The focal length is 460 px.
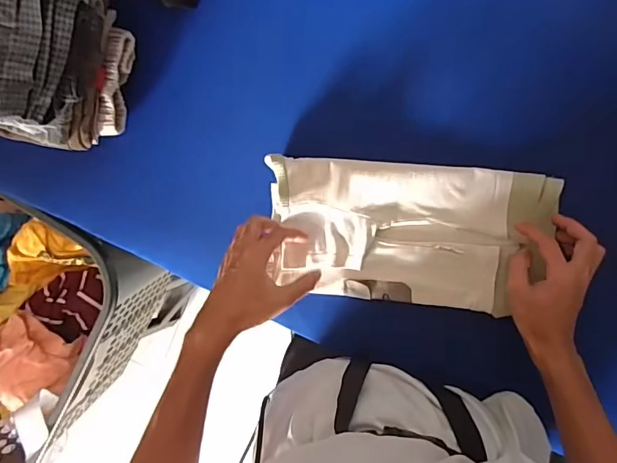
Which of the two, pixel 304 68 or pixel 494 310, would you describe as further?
pixel 304 68

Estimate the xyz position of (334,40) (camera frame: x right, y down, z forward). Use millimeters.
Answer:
(40, -283, 676)

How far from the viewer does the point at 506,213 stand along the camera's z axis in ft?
1.669

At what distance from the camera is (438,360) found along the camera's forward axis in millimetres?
648

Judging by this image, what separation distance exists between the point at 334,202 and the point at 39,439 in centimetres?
53.5

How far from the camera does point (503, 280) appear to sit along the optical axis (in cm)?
51.7

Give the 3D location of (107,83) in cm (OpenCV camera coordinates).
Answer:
(-24.0, -17.8, 56.7)

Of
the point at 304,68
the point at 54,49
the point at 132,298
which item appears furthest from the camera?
the point at 132,298

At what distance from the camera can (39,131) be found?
548 millimetres

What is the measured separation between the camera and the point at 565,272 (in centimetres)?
44.3

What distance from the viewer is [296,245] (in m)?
0.553

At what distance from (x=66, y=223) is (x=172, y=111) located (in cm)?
20.5

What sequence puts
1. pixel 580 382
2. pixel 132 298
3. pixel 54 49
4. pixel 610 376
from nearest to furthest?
pixel 580 382 → pixel 54 49 → pixel 610 376 → pixel 132 298

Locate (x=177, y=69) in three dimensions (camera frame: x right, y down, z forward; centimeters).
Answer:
(-16.9, -21.0, 60.6)

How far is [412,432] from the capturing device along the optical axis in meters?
0.424

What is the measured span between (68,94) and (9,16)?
0.088m

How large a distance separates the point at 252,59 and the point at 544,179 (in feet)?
1.384

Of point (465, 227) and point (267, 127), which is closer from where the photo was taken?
point (465, 227)

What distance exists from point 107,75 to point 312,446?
483mm

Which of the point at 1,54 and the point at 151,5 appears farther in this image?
the point at 151,5

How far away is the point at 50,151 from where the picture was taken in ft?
1.976

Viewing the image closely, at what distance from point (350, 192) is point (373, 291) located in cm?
12.2

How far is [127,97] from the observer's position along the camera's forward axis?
0.601 metres
